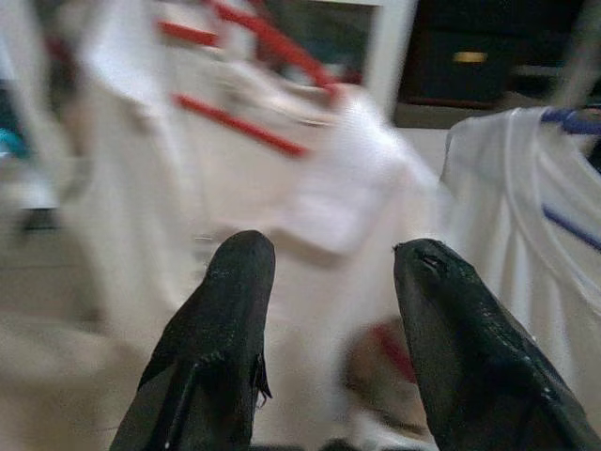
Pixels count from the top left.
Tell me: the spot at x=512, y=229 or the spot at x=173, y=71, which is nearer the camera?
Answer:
the spot at x=173, y=71
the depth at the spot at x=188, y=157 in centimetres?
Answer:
28.2 cm
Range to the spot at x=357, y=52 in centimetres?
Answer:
85.2 cm
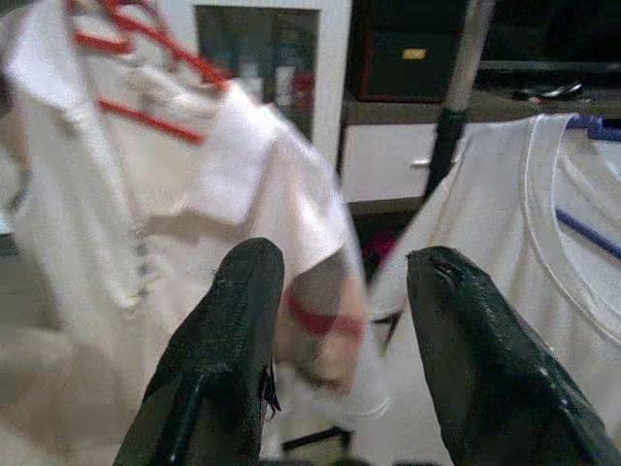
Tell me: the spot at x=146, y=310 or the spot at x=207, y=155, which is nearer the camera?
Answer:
the spot at x=207, y=155
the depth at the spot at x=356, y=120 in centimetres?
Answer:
95.2 cm
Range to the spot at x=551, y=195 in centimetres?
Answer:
31.0 cm
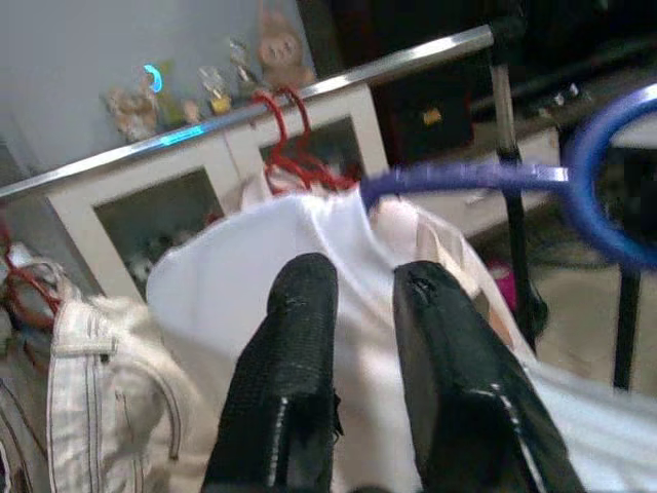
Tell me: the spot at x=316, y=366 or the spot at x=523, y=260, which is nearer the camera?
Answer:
the spot at x=316, y=366
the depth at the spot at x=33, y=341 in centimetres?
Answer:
40.9 cm
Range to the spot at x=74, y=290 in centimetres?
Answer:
42.6 cm
